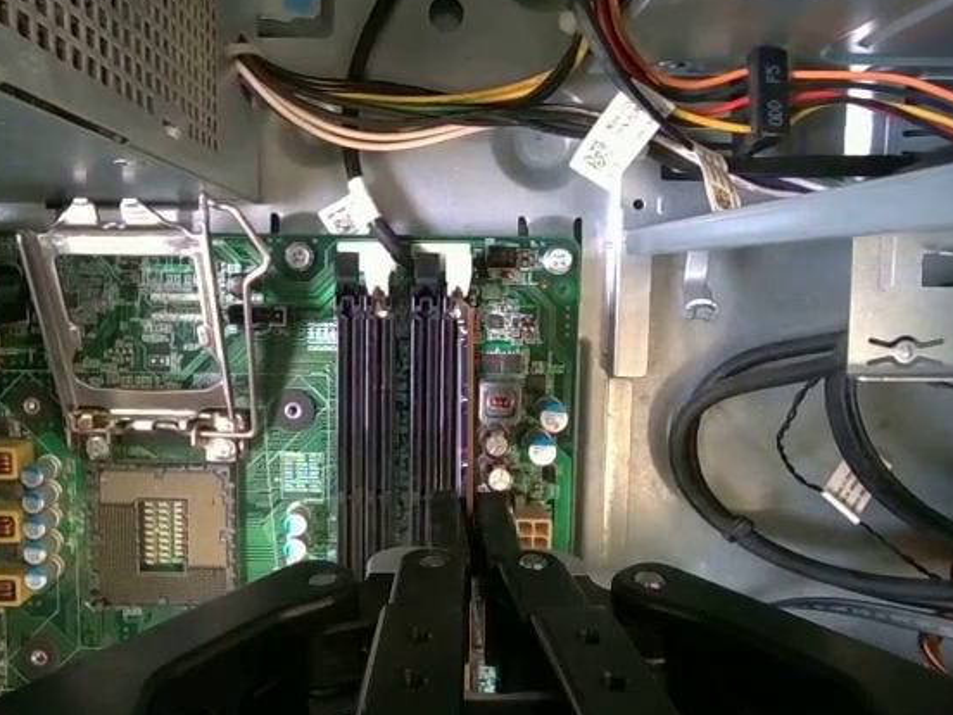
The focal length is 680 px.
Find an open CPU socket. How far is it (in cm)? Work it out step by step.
Position in the image: (164, 529)
Opposite edges: (163, 468), (163, 603)
Span in the image = 603 - 468 = 135 px
Actual span: about 4.0 cm
Distance from the camera = focal length * actual span / span in the image = 680 * 4.0 / 135 = 20.1 cm
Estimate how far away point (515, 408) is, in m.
0.190
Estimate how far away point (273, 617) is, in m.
0.098
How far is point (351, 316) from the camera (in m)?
0.185
